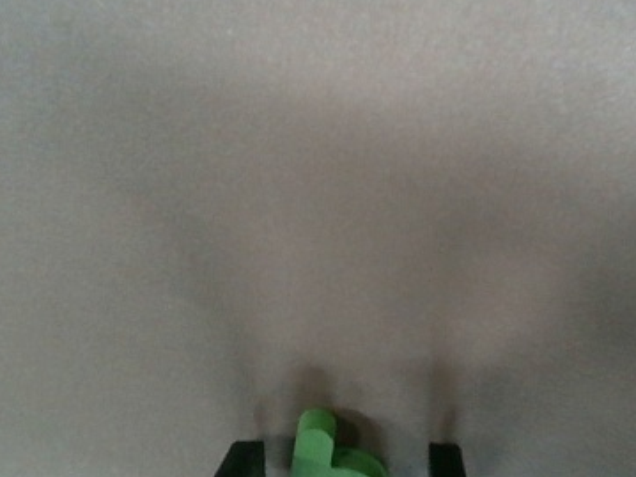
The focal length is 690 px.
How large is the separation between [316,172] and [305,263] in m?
0.020

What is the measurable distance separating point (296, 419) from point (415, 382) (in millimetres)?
29

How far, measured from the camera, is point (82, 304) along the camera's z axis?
6.14 inches

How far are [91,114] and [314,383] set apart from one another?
7.4 cm

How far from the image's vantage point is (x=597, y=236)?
136mm

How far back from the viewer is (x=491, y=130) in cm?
13.2

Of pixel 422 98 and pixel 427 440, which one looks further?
pixel 427 440

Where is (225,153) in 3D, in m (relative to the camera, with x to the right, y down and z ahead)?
(-0.018, -0.017, 0.141)

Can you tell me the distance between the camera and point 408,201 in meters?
0.139

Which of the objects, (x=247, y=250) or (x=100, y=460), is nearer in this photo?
(x=247, y=250)

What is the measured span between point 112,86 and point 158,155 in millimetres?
16

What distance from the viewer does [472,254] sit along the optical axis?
5.53 inches

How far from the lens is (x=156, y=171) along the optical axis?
14.4 centimetres

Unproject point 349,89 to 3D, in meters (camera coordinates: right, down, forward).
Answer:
(0.006, -0.029, 0.133)

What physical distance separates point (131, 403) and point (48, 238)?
1.66 inches

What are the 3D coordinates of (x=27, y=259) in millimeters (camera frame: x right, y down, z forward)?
(-62, 5, 154)

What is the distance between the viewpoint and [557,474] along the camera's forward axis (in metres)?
0.155

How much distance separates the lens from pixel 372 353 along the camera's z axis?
151 millimetres

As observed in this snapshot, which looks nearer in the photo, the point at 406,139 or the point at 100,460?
the point at 406,139

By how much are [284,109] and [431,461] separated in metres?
0.081

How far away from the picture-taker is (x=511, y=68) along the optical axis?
0.128 m
